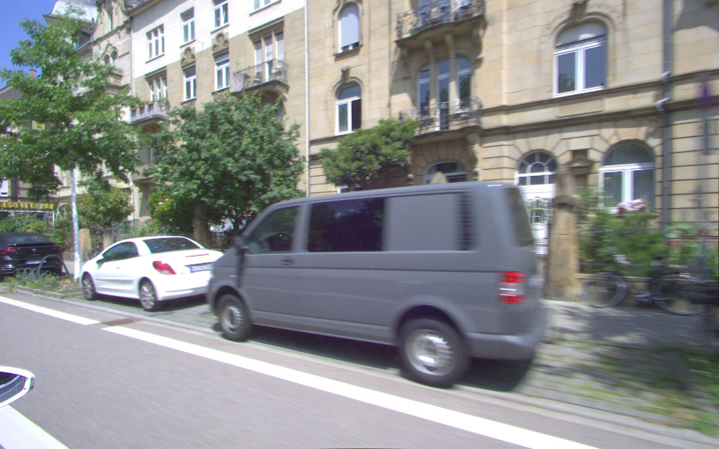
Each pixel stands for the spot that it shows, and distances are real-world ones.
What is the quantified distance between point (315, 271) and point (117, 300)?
21.4ft

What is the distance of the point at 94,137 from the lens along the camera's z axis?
10.2 meters

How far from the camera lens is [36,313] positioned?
7.16 meters

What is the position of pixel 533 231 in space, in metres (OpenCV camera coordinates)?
(1.75, 0.00, 3.72)

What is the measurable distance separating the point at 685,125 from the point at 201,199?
1510 centimetres

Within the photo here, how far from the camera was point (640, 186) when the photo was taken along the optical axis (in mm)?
11546

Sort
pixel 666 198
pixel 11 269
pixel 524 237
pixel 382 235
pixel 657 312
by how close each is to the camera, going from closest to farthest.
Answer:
pixel 524 237, pixel 382 235, pixel 657 312, pixel 666 198, pixel 11 269

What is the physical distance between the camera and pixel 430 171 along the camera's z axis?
593 inches

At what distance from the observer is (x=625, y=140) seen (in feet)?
36.9

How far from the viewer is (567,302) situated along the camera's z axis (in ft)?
22.6

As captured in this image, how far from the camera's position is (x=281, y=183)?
12159mm

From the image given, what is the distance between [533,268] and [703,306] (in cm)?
208

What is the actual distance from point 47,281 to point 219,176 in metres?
5.23

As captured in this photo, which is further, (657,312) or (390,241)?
(657,312)

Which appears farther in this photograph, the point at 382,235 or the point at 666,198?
the point at 666,198

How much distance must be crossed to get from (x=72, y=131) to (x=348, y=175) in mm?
7667

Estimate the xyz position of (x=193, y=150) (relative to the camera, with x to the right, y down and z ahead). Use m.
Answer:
(-5.61, -2.63, 12.36)

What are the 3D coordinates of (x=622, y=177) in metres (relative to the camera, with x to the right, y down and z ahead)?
(8.40, -1.67, 11.76)

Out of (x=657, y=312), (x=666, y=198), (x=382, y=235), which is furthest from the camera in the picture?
(x=666, y=198)

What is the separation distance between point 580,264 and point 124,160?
11.7 metres

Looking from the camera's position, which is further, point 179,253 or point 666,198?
point 666,198

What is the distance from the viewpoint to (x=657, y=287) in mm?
6275

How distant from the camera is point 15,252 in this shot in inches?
458
